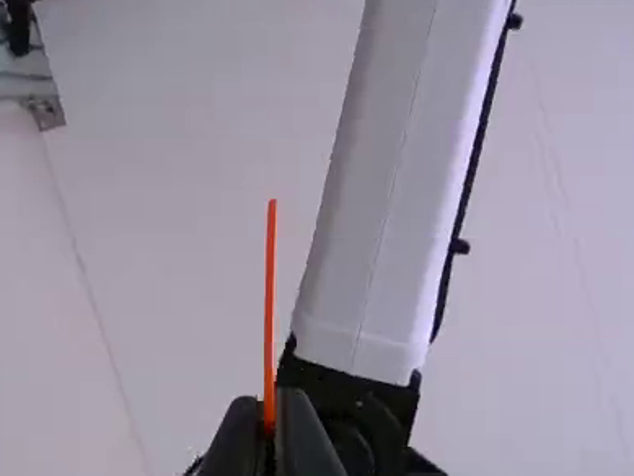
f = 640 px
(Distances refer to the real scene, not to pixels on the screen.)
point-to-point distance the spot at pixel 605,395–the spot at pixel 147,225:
60.1 centimetres
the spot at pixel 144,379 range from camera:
84.9 centimetres
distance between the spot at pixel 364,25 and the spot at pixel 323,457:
20.8 centimetres
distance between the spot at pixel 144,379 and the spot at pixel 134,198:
24.4 centimetres
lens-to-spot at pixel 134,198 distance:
79.8 centimetres
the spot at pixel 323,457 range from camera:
7.4 centimetres
